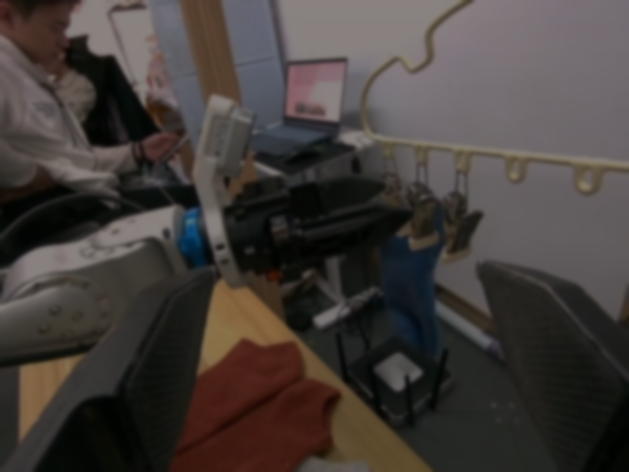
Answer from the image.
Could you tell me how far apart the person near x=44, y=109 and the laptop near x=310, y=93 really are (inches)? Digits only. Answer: 32.3
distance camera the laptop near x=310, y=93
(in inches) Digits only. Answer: 54.7
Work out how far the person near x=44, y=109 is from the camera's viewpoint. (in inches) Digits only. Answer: 39.5
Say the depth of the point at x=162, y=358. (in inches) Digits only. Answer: 2.8
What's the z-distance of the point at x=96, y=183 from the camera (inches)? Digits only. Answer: 43.1
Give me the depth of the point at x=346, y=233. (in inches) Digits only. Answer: 9.0
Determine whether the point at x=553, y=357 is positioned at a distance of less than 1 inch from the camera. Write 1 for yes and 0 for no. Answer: 0
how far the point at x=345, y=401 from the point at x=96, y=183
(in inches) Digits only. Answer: 40.2
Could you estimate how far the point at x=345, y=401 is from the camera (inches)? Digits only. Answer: 14.8
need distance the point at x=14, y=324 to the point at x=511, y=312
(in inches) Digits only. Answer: 8.9
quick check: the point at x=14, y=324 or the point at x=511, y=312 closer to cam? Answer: point at x=511, y=312
